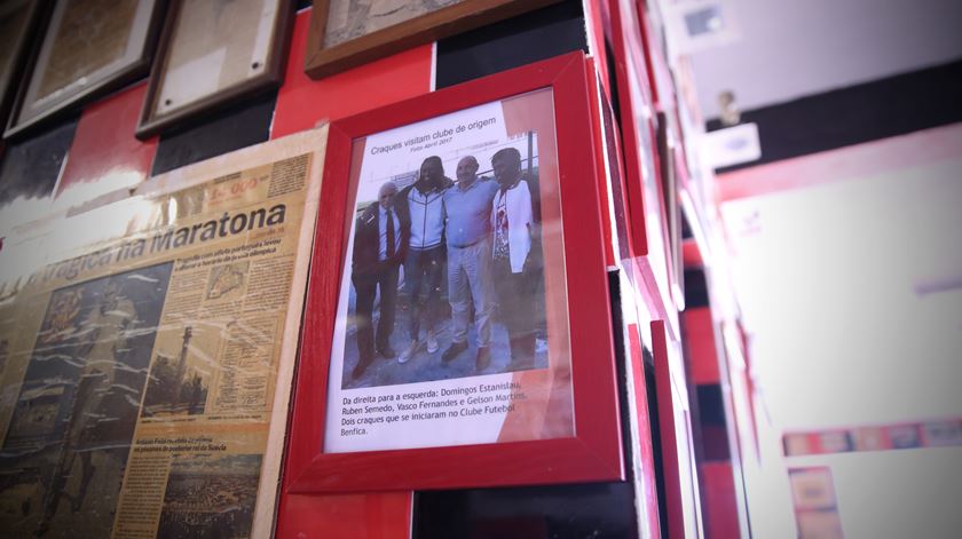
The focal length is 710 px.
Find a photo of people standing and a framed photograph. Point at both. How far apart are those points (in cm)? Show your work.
Photo of people standing: pixel (449, 269), depth ≈ 61.7 cm
Framed photograph: pixel (459, 296), depth ≈ 60.3 cm
Difference across the image ≈ 2.5 cm
Depth difference = 61.7 − 60.3 = 1.4 cm
Total distance = √(difference across the image² + depth difference²) = √(2.5² + 1.4²) = 2.9 cm
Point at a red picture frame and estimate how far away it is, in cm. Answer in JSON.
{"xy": [582, 312], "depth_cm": 55.4}
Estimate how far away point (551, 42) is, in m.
0.685
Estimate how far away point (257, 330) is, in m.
0.704
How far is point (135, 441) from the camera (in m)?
0.719
